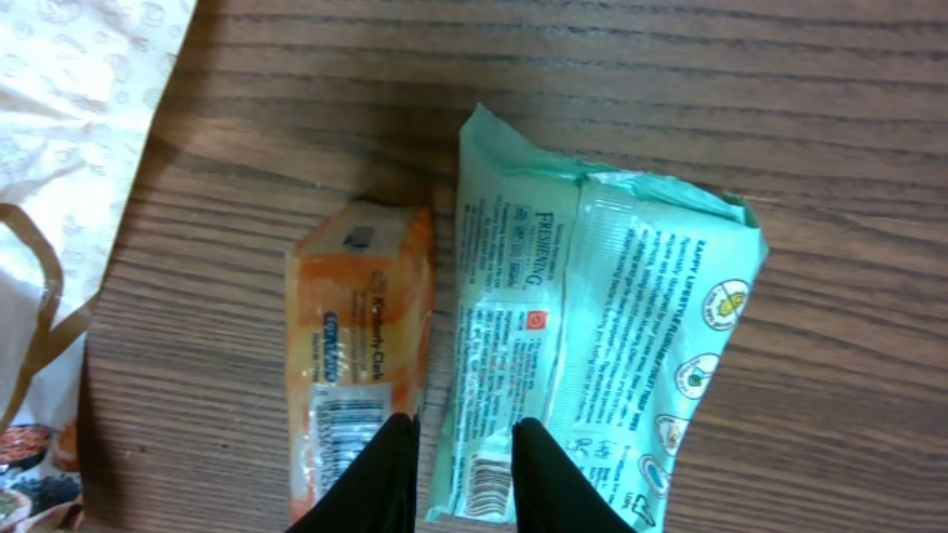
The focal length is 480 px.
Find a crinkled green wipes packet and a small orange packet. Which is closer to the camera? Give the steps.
Crinkled green wipes packet: pixel (611, 258), depth ~ 11.0 cm
Small orange packet: pixel (360, 271), depth ~ 8.9 cm
Comparison: 8.9 < 11.0
Closer: small orange packet
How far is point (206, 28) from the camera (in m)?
0.125
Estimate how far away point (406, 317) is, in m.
0.095
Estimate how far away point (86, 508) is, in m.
0.173
